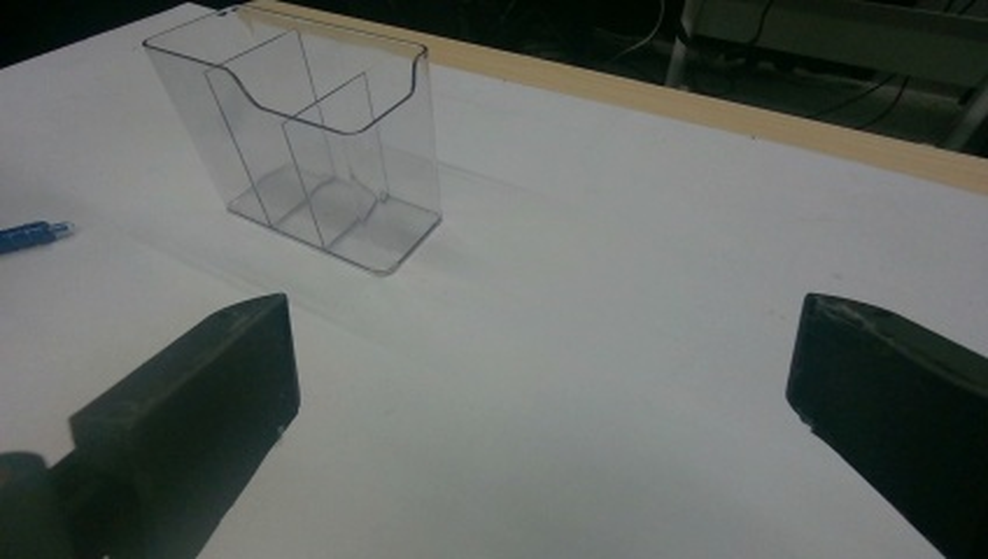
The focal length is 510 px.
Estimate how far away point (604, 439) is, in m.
0.209
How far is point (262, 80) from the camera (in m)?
0.258
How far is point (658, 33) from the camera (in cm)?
165.2
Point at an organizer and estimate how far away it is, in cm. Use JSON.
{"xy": [299, 92], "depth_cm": 27.7}
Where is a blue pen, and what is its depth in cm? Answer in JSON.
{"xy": [36, 234], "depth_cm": 28.3}
